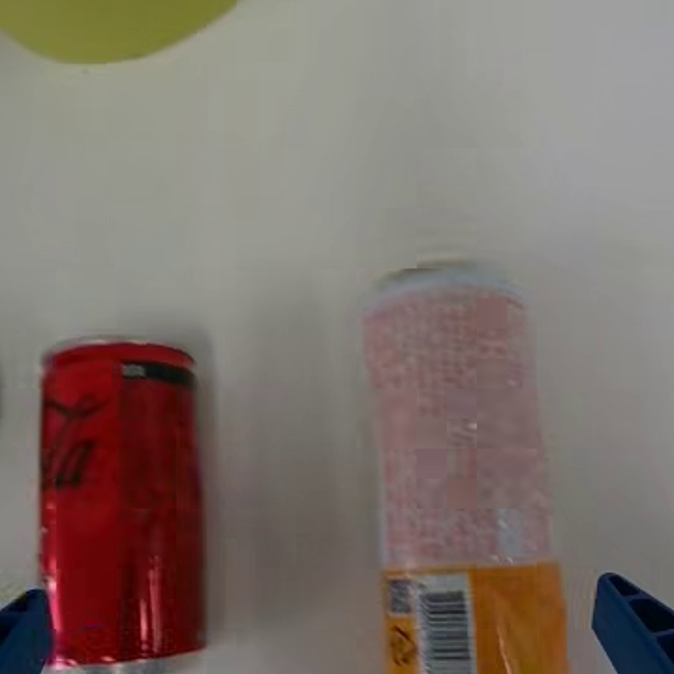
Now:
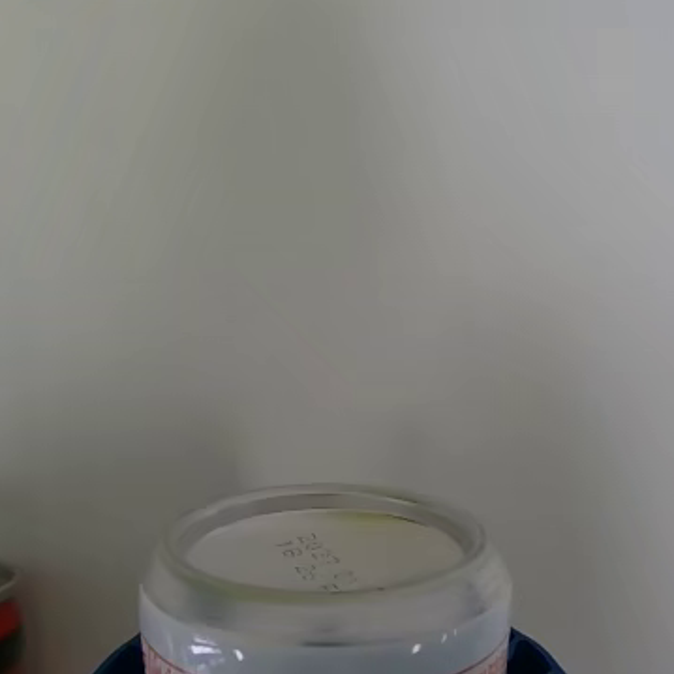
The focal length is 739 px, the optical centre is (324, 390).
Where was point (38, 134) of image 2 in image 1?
[194, 154]
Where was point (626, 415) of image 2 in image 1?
[539, 245]
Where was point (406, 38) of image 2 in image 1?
[385, 69]
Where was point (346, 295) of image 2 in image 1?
[364, 206]
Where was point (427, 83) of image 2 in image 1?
[398, 90]
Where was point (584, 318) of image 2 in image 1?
[506, 195]
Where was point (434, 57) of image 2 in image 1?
[401, 76]
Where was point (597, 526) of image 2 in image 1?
[530, 311]
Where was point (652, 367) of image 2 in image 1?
[552, 215]
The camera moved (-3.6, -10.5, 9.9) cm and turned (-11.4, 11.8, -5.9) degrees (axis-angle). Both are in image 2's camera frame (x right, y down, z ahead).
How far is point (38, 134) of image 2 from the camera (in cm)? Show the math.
In image 1: (194, 154)
Lens distortion: small
Without the rotation = (194, 154) rotated by (11.4, -11.8, 5.9) degrees = (46, -66)
Parallax in y = -66 - 134 = -200 px
Pixels from centre = -66 - 390 = -456 px
Depth = (focal length × move down - pixels from centre × move ahead) / parallax = (739 × (-10.5) - (-456) × 9.9) / (-200) = (-7759.5 - (-4514.4)) / (-200) = -3245.1 / (-200) = 16.2 cm
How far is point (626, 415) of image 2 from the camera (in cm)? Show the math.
In image 1: (539, 245)
Lens distortion: small
Without the rotation = (539, 245) rotated by (11.4, -11.8, 5.9) degrees = (410, 109)
Parallax in y = 109 - 415 = -306 px
Pixels from centre = 109 - 390 = -281 px
Depth = (focal length × move down - pixels from centre × move ahead) / parallax = (739 × (-10.5) - (-281) × 9.9) / (-306) = (-7759.5 - (-2781.9)) / (-306) = -4977.6 / (-306) = 16.3 cm
